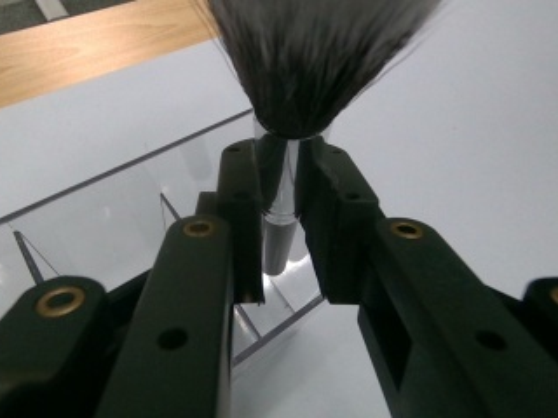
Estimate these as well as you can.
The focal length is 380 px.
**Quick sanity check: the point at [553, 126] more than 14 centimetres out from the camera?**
yes

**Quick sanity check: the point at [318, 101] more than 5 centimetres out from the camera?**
yes

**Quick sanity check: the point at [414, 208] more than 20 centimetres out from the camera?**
yes

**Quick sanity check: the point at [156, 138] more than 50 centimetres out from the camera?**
no

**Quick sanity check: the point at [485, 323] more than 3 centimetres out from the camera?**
yes

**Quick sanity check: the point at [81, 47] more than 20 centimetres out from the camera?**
yes

